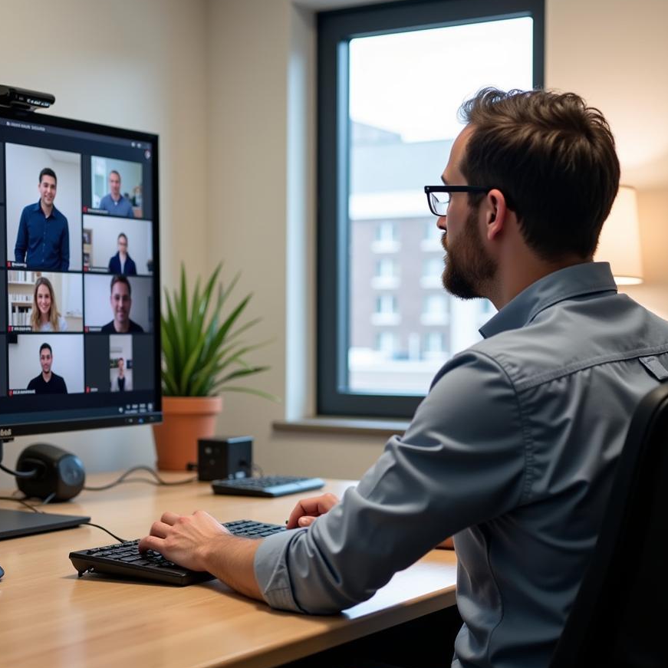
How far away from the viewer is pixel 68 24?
108 inches

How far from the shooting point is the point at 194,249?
328 cm

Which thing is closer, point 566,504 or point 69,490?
point 566,504

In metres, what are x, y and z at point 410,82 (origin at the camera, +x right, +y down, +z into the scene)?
(0.24, -0.79, 3.33)

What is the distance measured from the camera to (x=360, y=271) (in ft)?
12.0

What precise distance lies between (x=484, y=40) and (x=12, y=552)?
2.20 m

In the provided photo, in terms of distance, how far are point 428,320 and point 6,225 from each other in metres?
1.86

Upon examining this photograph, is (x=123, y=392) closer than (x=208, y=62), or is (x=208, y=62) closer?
(x=123, y=392)

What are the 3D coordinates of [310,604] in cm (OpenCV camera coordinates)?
(-3, 33, 126)

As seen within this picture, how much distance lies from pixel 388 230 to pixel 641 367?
2396mm

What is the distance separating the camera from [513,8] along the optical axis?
120 inches

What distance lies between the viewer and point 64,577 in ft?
4.83

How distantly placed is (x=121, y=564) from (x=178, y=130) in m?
2.00

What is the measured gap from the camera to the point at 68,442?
2.69 m

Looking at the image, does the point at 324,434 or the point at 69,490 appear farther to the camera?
the point at 324,434

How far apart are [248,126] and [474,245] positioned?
78.2 inches

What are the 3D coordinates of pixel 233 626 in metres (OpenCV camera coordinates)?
(-0.12, 0.34, 1.22)

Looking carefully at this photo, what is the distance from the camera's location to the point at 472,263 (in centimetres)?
141

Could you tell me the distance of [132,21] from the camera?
3.00 metres

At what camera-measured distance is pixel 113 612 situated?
128 centimetres

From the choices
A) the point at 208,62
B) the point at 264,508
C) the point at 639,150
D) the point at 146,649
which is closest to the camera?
the point at 146,649

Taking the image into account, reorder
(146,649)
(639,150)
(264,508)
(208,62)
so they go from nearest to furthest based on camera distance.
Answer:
(146,649) < (264,508) < (639,150) < (208,62)

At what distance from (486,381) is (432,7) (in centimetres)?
228
